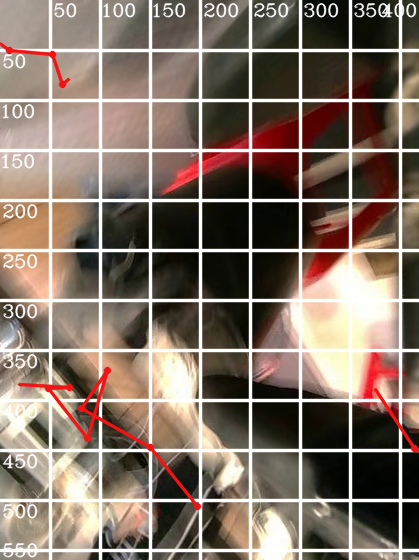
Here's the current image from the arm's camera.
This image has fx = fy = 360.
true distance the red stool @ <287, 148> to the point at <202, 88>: 48.0 cm.
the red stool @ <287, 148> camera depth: 51.9 cm.
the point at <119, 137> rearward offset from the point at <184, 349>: 5.0 cm.
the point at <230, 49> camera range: 6.8 cm.
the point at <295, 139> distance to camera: 53.1 cm.
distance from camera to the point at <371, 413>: 7.3 cm.
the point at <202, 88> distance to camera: 8.0 cm.
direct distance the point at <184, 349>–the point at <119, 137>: 17.8 cm.
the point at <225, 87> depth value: 7.3 cm.
